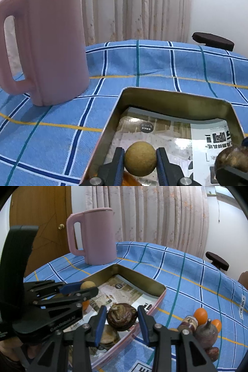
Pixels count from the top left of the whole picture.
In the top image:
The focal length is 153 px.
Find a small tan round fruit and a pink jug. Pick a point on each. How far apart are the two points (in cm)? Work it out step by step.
Small tan round fruit: pixel (140, 158), depth ≈ 10.5 cm
Pink jug: pixel (43, 41), depth ≈ 18.2 cm
Gap across the image ≈ 20.5 cm
Depth gap = 18.2 − 10.5 = 7.7 cm
Total distance = √(gap across the image² + depth gap²) = √(20.5² + 7.7²) = 21.9 cm
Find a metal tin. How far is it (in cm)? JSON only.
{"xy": [233, 117], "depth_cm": 16.5}
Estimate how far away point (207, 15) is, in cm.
192.8
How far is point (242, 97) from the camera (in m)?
0.279
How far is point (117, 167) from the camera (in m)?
0.093
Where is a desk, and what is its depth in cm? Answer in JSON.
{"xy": [38, 141], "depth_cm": 17.9}
